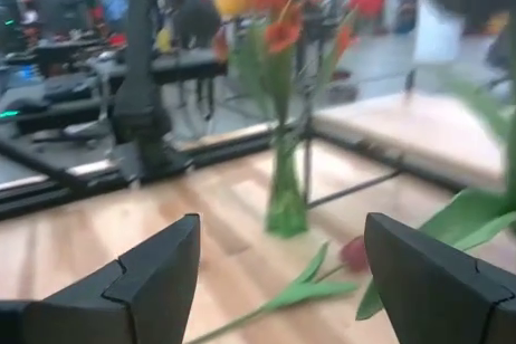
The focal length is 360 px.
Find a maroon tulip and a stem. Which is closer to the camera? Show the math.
Maroon tulip: pixel (353, 252), depth ≈ 40.8 cm
Stem: pixel (254, 314), depth ≈ 36.7 cm
Depths: 36.7 < 40.8
Answer: stem
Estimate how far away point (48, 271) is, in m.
0.454
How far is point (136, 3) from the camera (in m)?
0.591
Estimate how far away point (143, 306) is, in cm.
6.3
